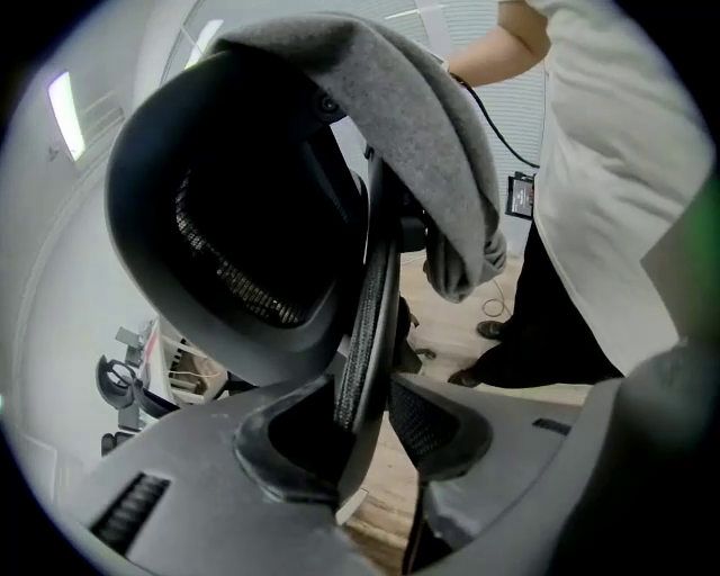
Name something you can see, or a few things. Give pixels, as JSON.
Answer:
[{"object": "backrest", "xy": [377, 304]}]

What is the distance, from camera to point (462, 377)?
895mm

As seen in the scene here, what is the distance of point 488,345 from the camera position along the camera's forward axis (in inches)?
39.05
